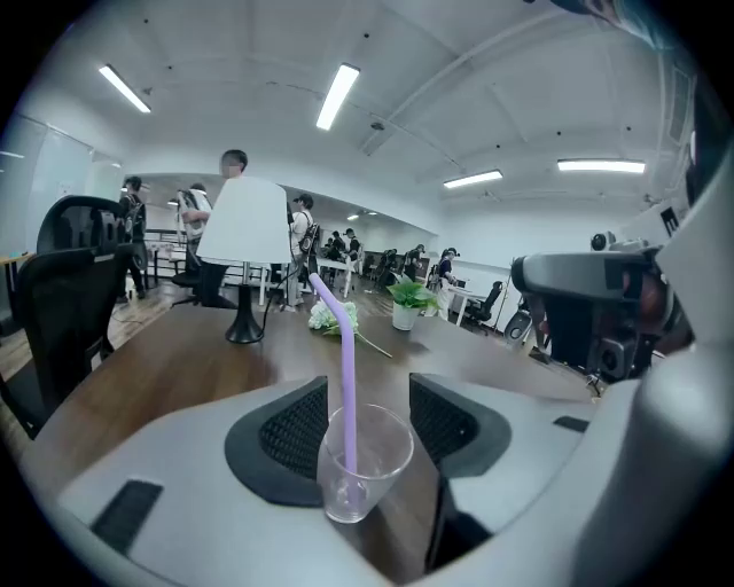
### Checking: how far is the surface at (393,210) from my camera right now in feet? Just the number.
13.1

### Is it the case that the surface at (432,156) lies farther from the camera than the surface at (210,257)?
Yes

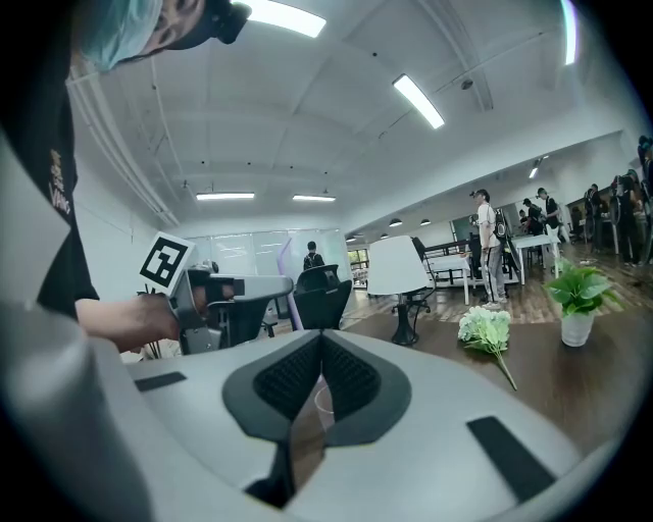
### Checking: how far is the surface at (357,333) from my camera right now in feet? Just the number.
2.1

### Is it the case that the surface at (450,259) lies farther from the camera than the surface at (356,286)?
No

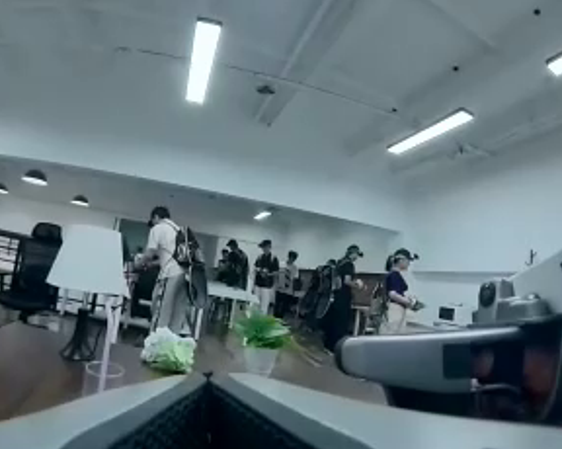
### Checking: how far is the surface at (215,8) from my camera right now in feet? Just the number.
8.9

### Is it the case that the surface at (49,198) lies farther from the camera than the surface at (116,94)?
Yes

